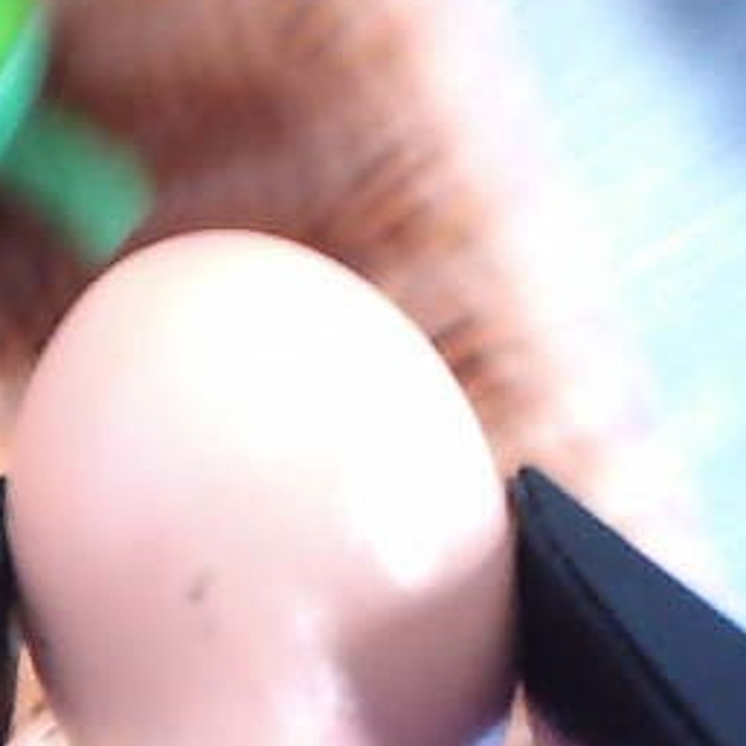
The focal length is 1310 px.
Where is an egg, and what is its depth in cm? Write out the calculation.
Location: (259, 512)
Edge pixels: (15, 560), (509, 560)
Size in the image = 509 - 15 = 494 px
Real size ≈ 4.1 cm
Distance from the camera = focal length × real size / size in the image = 1310 × 4.1 / 494 = 10.9 cm
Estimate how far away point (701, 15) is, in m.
0.23
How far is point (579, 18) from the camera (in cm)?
22.1
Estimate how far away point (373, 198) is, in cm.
14.3
